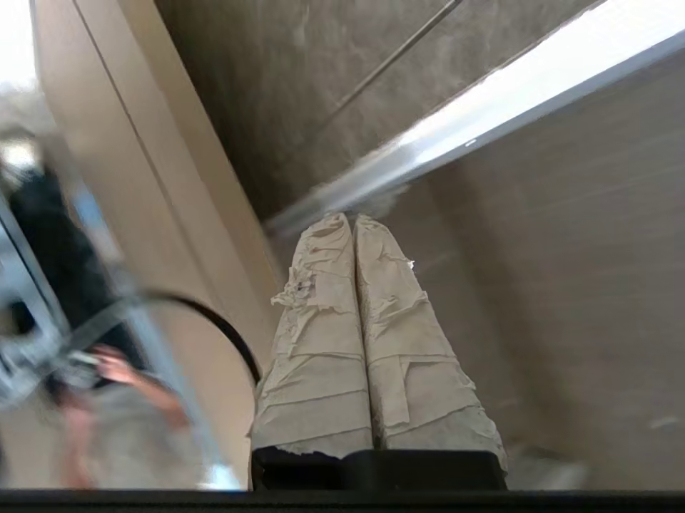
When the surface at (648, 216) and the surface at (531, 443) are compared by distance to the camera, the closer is the surface at (648, 216).
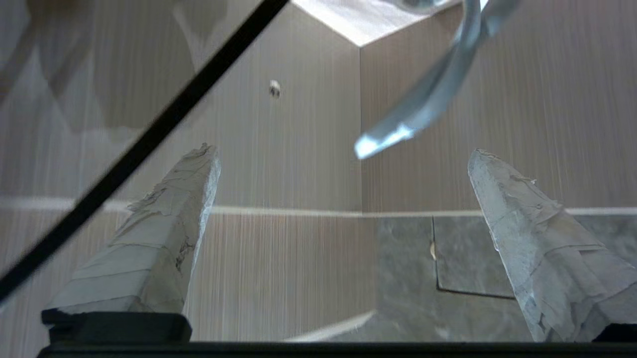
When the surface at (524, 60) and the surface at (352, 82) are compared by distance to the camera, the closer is the surface at (524, 60).
